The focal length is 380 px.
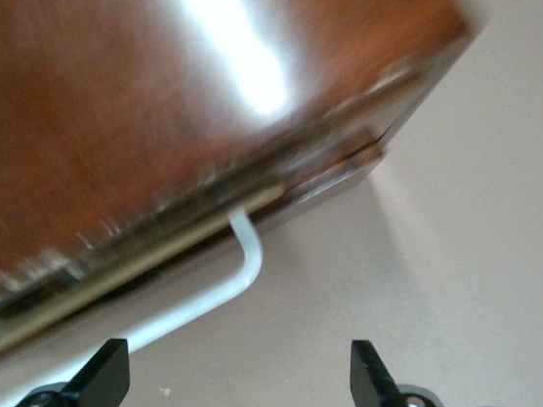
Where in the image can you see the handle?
[240, 272]

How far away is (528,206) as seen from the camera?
0.297 m

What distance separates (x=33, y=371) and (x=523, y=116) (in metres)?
0.461

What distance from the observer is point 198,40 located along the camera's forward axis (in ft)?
0.362

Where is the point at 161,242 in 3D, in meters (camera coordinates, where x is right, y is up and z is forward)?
(-0.043, -0.015, 0.148)

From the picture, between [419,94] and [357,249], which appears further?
[357,249]

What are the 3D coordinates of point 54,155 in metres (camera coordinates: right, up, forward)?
(-0.064, 0.014, 0.110)

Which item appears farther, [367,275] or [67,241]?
[367,275]

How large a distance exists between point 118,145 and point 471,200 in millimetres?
279

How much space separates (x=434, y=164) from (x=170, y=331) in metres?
0.256

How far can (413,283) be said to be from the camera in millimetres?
298

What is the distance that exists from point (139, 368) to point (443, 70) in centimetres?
30.6

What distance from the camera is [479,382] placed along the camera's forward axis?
0.285 m

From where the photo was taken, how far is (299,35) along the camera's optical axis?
0.108 metres

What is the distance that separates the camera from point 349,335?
0.297m

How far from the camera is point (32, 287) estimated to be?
0.118 m

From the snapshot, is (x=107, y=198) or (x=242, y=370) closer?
(x=107, y=198)

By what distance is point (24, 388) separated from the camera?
1.031 ft
